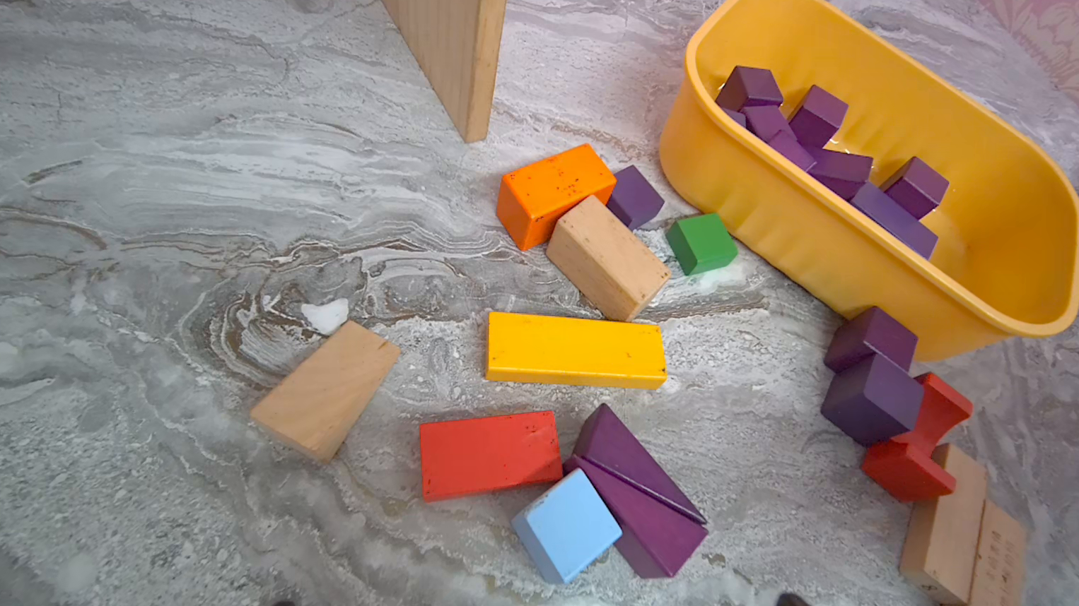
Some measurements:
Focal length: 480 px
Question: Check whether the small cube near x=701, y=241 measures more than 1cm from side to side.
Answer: Yes

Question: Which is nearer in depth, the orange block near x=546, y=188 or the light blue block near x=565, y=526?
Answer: The light blue block

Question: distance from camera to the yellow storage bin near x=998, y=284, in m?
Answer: 0.300m

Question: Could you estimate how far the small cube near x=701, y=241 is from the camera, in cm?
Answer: 28.0cm

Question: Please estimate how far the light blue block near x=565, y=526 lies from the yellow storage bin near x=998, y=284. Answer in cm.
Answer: 31.9cm

